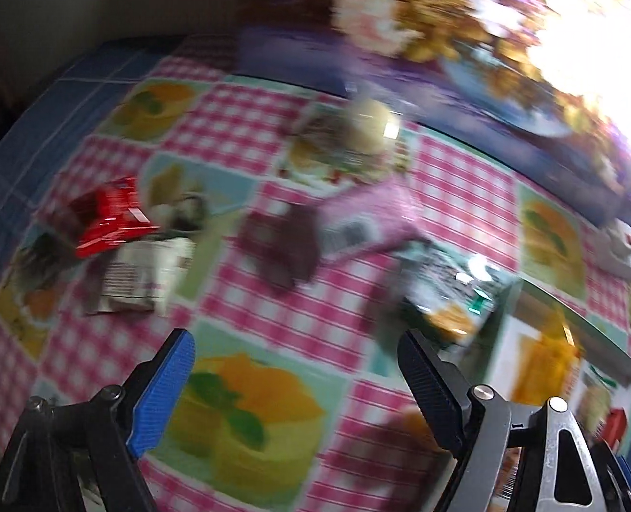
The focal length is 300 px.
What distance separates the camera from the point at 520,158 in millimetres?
265

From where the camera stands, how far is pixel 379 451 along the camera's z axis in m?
0.17

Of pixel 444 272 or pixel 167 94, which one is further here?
pixel 167 94

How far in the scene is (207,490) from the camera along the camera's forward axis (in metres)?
0.15

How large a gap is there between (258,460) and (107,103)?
1.460 ft

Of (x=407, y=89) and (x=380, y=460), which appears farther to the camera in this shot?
(x=407, y=89)

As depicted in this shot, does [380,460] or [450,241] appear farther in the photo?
[450,241]

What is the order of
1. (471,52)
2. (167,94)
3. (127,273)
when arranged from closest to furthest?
(127,273)
(471,52)
(167,94)

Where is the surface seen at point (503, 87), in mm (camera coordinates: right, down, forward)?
(195, -170, 219)

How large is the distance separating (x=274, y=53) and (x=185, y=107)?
0.12m

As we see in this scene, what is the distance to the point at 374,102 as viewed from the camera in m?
0.23

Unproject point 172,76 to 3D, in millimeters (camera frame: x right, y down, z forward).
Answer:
(-188, -243, 310)

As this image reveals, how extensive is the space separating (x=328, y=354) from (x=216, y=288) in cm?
9.3

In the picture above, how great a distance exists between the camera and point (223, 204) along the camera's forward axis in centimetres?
23.4

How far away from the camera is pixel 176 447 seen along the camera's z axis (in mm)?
159

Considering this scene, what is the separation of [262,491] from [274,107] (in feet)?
1.14

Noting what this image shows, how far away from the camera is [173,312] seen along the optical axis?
19.7cm

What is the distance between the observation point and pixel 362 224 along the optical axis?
0.20 metres

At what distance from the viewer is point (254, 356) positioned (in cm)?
19.1

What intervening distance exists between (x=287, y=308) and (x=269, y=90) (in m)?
0.25

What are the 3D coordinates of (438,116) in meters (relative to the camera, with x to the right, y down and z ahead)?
(0.135, -0.150, 0.274)

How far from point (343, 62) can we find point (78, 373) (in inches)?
15.31

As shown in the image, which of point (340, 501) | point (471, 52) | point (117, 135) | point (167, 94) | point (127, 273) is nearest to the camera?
point (340, 501)
